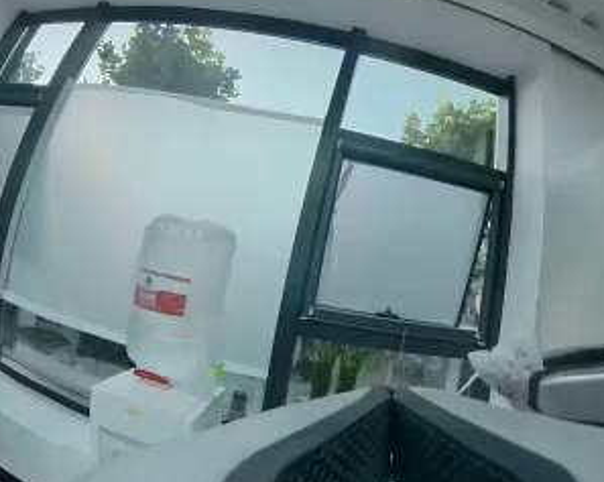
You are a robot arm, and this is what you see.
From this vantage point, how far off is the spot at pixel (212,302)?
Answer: I'd estimate 87.5 cm.
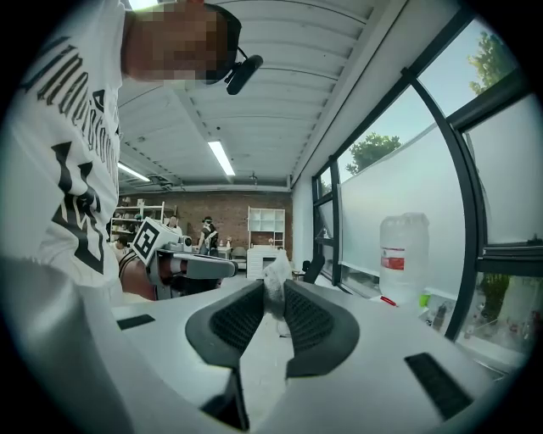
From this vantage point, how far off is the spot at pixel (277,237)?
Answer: I'd estimate 361.6 cm.
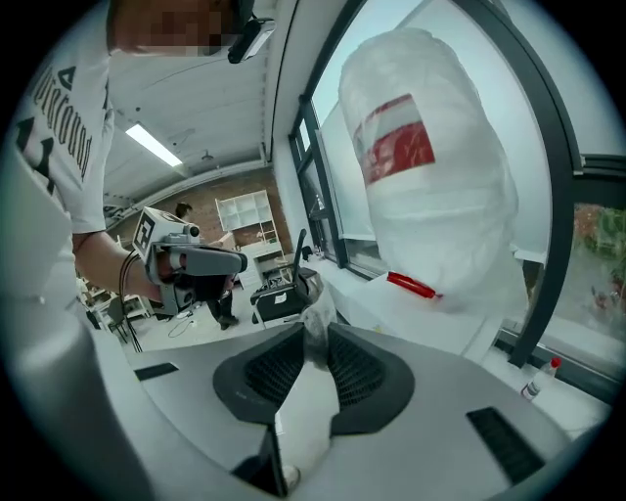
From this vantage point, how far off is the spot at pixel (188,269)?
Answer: I'd estimate 16.0 cm.
